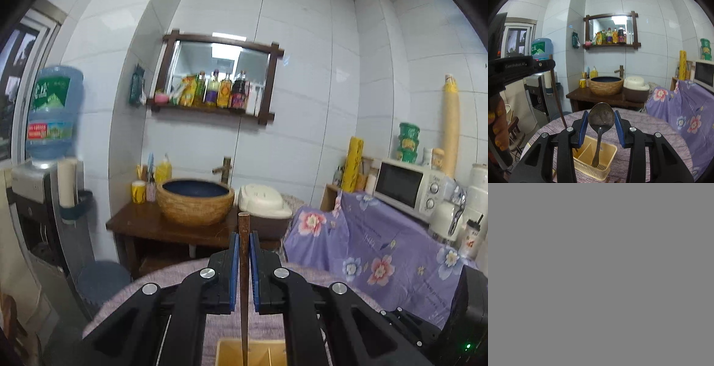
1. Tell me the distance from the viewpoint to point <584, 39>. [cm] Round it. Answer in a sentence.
That's 109 cm.
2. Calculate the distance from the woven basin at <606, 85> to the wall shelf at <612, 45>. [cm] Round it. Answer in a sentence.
The distance is about 55 cm.
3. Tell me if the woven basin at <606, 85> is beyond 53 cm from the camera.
Yes.
